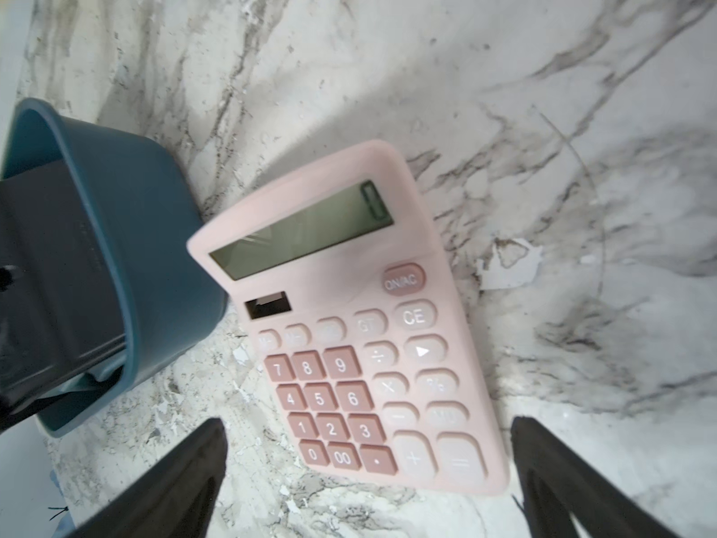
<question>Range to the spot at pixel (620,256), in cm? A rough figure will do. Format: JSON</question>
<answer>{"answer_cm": 10}</answer>
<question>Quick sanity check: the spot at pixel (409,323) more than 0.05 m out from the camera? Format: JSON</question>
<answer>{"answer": true}</answer>
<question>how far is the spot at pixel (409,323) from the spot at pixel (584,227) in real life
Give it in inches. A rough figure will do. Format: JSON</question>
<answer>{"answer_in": 3}</answer>
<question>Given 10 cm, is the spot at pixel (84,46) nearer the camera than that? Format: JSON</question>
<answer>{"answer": false}</answer>
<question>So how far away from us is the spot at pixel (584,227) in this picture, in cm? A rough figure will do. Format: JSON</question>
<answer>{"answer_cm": 11}</answer>
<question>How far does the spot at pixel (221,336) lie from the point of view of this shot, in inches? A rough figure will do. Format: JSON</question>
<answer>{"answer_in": 9}</answer>
